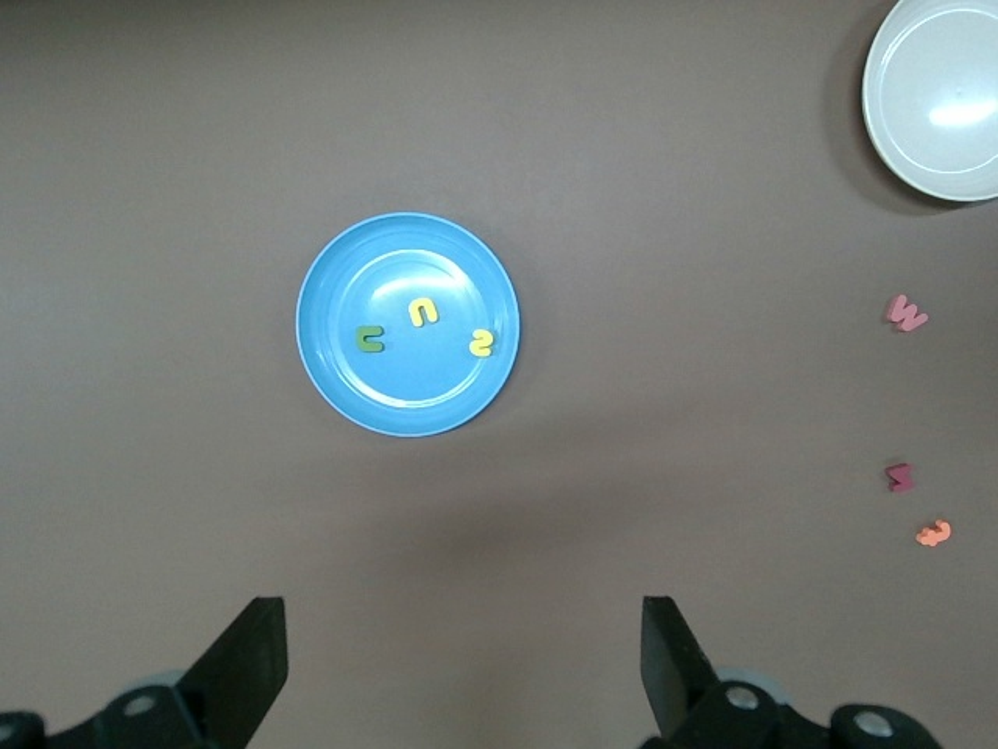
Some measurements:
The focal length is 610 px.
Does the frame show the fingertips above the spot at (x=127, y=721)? yes
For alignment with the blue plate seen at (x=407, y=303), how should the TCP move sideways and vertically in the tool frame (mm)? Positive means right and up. [-77, 99]
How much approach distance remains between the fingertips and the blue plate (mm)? 393
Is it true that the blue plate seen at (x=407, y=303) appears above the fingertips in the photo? yes
